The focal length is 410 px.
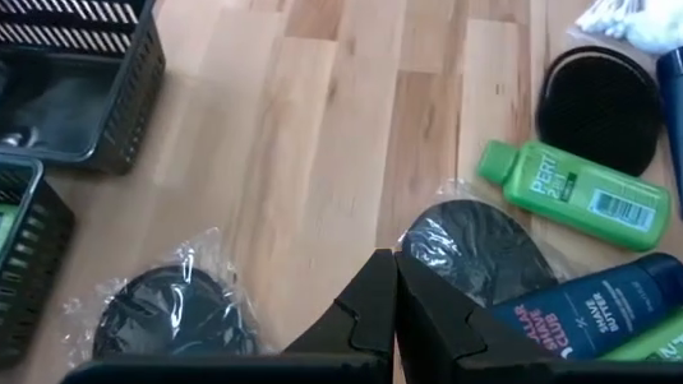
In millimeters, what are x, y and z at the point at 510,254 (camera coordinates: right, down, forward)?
(92, 34, 221)

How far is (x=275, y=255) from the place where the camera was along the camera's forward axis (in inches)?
9.34

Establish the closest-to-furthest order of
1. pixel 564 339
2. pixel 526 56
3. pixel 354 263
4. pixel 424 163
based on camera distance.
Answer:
pixel 564 339 < pixel 354 263 < pixel 424 163 < pixel 526 56

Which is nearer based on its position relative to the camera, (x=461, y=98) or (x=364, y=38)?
(x=461, y=98)

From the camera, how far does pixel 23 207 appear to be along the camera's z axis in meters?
0.202

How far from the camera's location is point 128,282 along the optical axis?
0.235 m

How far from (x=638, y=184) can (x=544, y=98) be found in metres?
0.078

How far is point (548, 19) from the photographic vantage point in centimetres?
28.9

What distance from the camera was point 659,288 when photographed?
0.193 m

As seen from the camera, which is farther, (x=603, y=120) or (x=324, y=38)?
(x=324, y=38)

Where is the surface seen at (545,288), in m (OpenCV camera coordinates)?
(0.105, 0.050, 0.208)

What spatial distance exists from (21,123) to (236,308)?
7.76 inches

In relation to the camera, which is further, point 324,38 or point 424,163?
point 324,38

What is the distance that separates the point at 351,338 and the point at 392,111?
221 millimetres

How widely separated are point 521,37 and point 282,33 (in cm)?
16.6

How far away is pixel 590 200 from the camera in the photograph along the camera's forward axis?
21.3cm

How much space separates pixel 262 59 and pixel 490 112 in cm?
15.8

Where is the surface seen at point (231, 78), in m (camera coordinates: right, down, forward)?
(-0.074, -0.077, 0.285)

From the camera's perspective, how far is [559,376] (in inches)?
1.32

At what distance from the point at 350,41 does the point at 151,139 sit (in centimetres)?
14.9

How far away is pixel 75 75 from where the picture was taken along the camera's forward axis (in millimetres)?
291

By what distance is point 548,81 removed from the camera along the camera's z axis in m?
0.266

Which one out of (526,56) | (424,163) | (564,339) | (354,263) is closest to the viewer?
(564,339)
